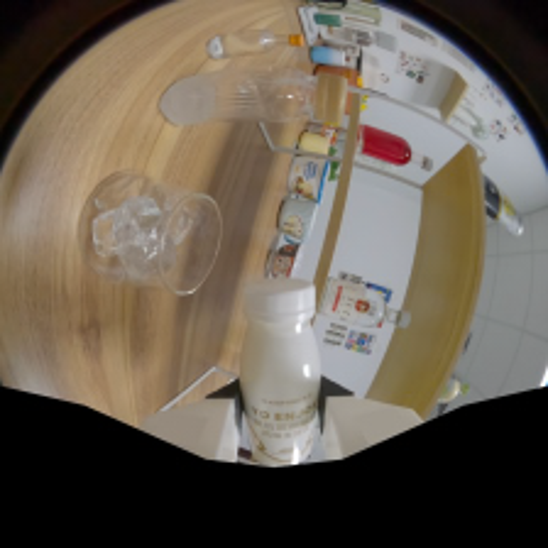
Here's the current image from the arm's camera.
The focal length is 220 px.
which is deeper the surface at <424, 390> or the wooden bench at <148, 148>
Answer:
surface at <424, 390>
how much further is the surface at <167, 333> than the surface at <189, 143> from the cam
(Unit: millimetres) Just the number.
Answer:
64
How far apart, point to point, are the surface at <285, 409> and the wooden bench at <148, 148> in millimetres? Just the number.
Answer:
209
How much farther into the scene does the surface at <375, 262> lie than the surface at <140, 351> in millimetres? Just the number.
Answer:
1694
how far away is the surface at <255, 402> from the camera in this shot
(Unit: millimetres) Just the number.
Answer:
98
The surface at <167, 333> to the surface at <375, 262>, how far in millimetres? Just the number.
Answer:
1990
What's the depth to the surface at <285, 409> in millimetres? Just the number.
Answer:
95
